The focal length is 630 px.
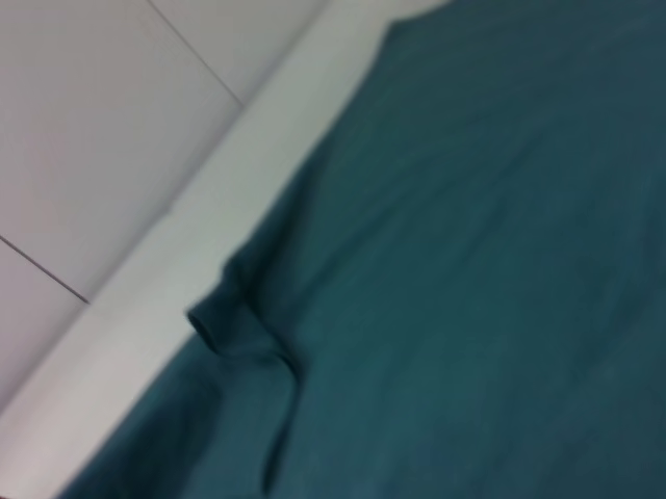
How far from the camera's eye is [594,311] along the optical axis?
301mm

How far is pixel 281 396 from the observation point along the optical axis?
41.1 centimetres

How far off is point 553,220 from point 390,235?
130 millimetres

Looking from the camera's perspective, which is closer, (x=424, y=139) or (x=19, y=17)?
(x=424, y=139)

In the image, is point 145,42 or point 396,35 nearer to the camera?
point 396,35

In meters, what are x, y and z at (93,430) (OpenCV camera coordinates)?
(-0.219, 0.160, 0.567)

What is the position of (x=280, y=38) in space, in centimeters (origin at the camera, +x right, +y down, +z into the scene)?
(-9.7, -35.4, 105.3)

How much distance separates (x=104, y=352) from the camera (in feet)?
2.214

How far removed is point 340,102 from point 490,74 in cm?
23.4

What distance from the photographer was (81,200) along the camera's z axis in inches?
33.26

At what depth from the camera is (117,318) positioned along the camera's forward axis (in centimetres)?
72.1

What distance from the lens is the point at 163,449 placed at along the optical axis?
445mm

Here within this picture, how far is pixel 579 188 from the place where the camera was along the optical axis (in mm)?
366

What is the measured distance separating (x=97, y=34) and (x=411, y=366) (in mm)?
712

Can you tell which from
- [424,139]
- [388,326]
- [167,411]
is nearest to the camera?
[388,326]

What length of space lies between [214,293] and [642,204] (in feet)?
1.011

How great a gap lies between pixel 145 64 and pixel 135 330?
423 millimetres

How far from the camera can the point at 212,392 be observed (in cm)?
46.1

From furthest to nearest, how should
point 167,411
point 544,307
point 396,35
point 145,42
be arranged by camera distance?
1. point 145,42
2. point 396,35
3. point 167,411
4. point 544,307

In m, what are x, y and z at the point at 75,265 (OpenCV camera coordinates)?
(-0.349, 0.018, 0.842)

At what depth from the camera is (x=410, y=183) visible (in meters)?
0.495

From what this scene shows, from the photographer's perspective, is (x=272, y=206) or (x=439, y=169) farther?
(x=272, y=206)

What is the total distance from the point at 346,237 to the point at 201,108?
0.544 metres
